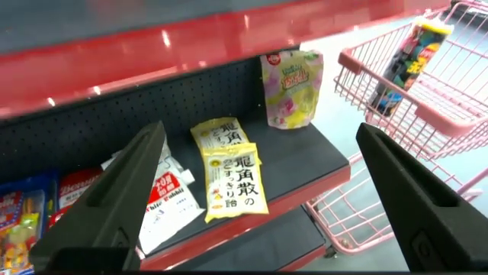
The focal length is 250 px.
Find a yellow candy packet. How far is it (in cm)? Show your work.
Position in the image: (236, 198)
Edge pixels: (206, 186), (260, 177)
Size in the image = sqrt((260 - 206)^2 + (186 - 177)^2) = 55 px
True size ≈ 12.2 cm
Depth = focal length * true size / size in the image = 250 * 12.2 / 55 = 55.5 cm
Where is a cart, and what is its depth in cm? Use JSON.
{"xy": [436, 124], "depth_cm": 43.8}
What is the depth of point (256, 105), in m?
0.747
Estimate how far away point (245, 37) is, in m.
0.232
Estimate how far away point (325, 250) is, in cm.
89.2
